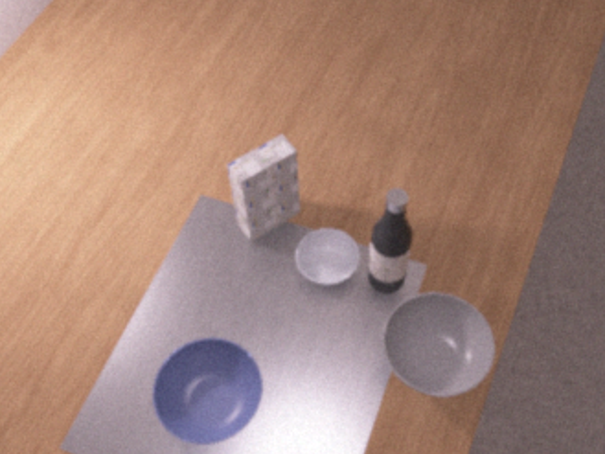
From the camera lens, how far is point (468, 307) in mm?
1138

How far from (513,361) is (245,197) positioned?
114.4cm

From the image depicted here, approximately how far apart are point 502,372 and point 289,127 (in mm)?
991

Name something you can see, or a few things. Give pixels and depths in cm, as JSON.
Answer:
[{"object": "bottle", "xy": [390, 245], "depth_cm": 109.3}, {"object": "bowl", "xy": [438, 344], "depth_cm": 116.1}]

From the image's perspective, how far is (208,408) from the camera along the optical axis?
43.97 inches

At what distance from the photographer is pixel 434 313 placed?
1167 millimetres

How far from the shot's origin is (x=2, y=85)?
1486 millimetres

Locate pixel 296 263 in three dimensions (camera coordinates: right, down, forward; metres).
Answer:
(-0.009, 0.059, 1.215)

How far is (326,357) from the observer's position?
1159mm

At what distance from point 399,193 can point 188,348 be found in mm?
391

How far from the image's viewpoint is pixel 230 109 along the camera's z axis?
143.5 centimetres

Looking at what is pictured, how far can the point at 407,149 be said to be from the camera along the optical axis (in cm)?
137.0

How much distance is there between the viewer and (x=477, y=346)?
3.725 feet

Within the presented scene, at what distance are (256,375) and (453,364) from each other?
29.7 cm

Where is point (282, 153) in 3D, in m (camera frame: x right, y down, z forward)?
(-0.031, -0.113, 1.153)
